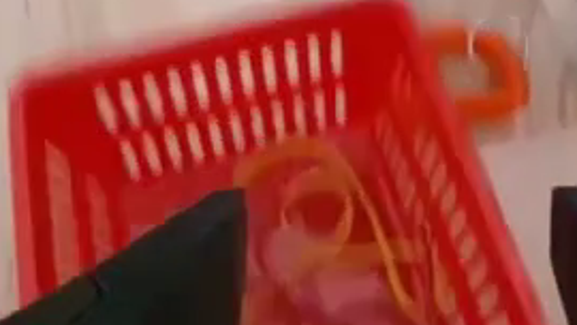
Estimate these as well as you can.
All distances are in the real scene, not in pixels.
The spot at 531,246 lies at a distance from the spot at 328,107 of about 80 mm.
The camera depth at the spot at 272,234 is 226 mm.
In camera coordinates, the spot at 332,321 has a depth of 212 mm.
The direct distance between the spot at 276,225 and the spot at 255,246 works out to 10 mm.
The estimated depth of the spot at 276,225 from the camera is 227 mm.
